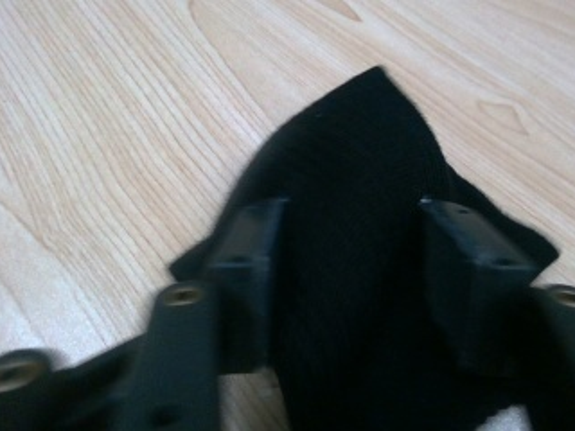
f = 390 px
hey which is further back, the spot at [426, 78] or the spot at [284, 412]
the spot at [426, 78]
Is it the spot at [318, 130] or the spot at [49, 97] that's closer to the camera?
the spot at [318, 130]
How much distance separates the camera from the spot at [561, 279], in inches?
4.1 in
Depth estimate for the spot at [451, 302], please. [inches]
3.1 in
